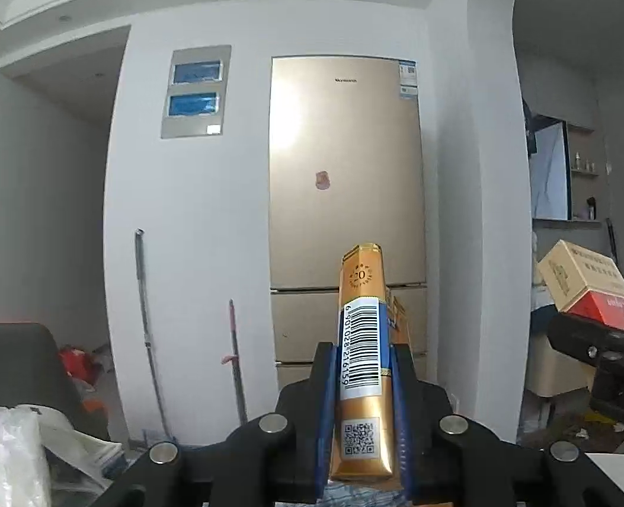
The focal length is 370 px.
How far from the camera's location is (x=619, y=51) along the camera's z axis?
137.2 cm

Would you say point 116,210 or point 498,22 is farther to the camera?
point 116,210

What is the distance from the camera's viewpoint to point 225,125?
5.451ft

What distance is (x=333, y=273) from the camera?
118.3 cm

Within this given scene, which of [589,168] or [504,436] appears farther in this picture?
[589,168]

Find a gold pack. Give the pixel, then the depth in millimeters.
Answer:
(362, 370), 101 millimeters

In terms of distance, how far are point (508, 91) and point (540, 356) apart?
3.812 feet

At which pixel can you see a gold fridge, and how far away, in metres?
(345, 193), 1.177 metres

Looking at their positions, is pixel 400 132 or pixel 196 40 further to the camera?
pixel 196 40

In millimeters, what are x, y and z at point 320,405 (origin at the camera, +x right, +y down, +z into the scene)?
(1, 38, 86)

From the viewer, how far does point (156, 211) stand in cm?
166.4

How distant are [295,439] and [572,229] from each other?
7.228ft

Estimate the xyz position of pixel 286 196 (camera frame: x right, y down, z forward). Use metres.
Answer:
(-0.084, -0.184, 1.174)

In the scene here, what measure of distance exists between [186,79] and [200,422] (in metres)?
1.748

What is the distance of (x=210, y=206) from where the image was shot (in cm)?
167.0

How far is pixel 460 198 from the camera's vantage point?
1.453 metres

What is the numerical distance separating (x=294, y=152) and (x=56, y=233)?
8.905ft

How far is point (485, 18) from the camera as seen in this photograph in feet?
4.015

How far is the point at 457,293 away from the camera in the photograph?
1506 millimetres
